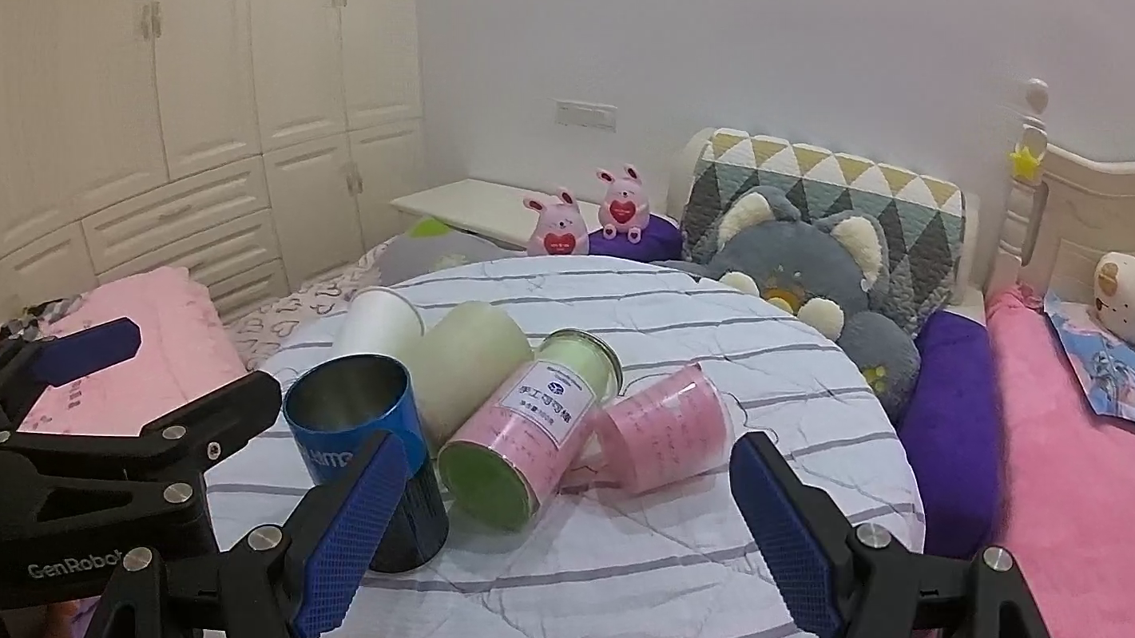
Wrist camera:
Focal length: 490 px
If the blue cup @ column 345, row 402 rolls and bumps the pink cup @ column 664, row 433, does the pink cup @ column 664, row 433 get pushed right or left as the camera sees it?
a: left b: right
b
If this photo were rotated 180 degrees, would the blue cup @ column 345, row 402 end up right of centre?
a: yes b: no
a
